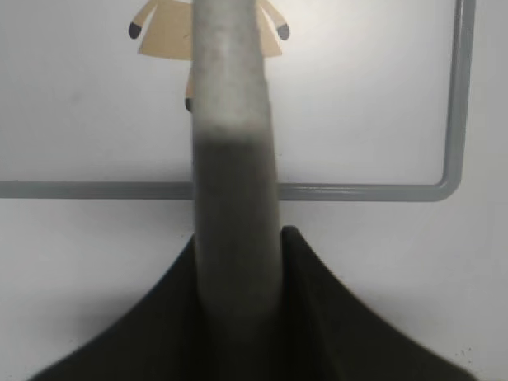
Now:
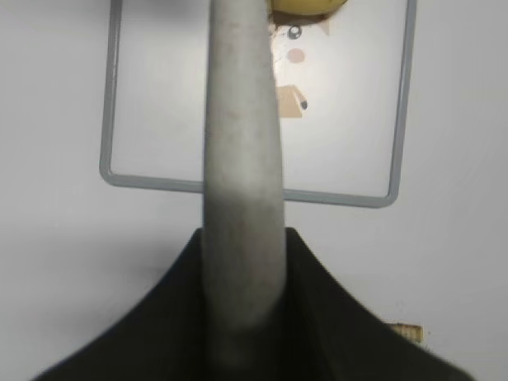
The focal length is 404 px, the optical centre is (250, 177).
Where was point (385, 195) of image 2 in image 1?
[438, 181]
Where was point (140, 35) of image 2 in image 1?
out of view
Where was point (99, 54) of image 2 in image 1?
out of view
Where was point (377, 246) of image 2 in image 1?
[426, 262]
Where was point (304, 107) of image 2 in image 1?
[284, 36]
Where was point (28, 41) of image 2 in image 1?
out of view
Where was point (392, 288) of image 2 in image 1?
[453, 326]
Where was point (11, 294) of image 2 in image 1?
out of view
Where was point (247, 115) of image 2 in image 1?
moved
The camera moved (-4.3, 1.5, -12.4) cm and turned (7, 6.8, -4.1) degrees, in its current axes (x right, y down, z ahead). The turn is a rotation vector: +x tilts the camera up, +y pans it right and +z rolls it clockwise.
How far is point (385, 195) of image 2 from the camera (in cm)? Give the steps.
Match in image 1: (438, 181)
Lens distortion: small
Without the rotation = (438, 181) rotated by (-7, -6.8, 4.1) degrees = (382, 241)
Disparity in y = 241 - 195 = 46 px
Pixels from centre = 241 - 177 = 64 px
Depth = (focal length * move down - pixels from centre * move ahead) / disparity = (404 * 1.5 - 64 * (-12.4)) / 46 = (606 - (-793.6)) / 46 = 1399.6 / 46 = 30.4 cm
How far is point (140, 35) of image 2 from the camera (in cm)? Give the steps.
Match in image 1: out of view, so can't triangulate
Estimated depth ≈ 29.3 cm
